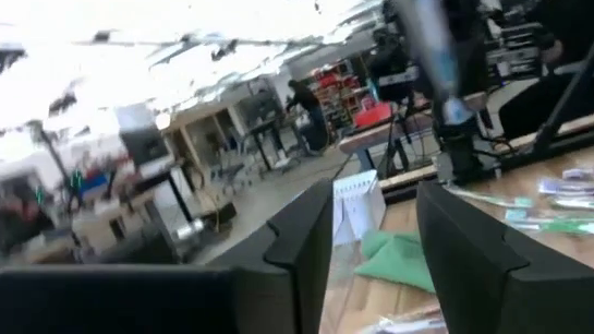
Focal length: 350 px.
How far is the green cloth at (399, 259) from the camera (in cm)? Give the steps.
Real span ~ 8.0 cm
Edges: (394, 282), (406, 232)
Span in pixels = sqrt((406 - 394)**2 + (282 - 232)**2) = 51 px
Depth = focal length * real span / span in pixels = 350 * 8.0 / 51 = 54.9 cm
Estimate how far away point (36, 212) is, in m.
3.35
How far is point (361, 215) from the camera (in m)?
0.66
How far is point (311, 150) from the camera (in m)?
5.79
